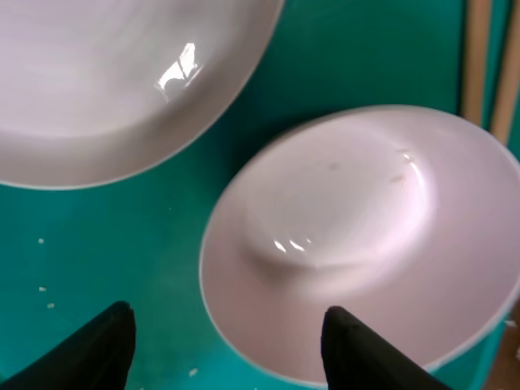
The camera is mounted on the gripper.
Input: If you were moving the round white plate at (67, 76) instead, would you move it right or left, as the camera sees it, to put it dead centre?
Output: right
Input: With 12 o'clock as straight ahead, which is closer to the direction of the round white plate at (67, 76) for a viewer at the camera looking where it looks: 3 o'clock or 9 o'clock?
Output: 9 o'clock
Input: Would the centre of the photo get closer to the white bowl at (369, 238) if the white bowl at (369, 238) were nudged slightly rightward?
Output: no
